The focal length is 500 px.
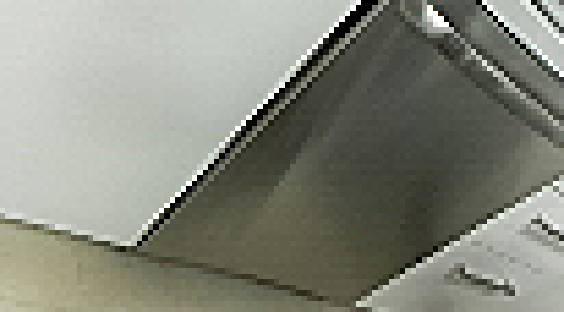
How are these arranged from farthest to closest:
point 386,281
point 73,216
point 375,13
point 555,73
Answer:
point 386,281, point 73,216, point 555,73, point 375,13

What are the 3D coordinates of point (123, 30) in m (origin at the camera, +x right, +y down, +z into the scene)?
(-0.198, -0.159, 0.632)

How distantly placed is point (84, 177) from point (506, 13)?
686 millimetres

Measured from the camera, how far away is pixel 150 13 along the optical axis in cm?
61.7

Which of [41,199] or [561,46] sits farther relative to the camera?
[41,199]

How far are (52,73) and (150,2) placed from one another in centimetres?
17.7

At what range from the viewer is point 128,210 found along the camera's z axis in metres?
0.909

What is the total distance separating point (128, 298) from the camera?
3.299 ft

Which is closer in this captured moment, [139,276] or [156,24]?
[156,24]

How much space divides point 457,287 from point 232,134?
2.872 ft

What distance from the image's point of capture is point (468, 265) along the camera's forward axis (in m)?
1.246

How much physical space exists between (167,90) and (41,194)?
1.068ft

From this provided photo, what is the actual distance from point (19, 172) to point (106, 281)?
29.5 cm

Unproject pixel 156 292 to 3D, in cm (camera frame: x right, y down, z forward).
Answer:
(-26.0, 28.4, 105.2)

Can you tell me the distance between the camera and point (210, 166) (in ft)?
2.772

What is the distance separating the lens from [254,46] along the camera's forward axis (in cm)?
66.1

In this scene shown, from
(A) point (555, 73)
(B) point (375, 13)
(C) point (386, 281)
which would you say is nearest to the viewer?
(B) point (375, 13)

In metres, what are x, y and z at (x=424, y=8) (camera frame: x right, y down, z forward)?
(0.179, -0.186, 0.611)

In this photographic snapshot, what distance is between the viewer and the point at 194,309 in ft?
3.560

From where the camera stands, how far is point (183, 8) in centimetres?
61.4

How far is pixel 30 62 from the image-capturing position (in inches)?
25.97

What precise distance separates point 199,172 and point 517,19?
21.22 inches

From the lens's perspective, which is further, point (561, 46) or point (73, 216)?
point (73, 216)
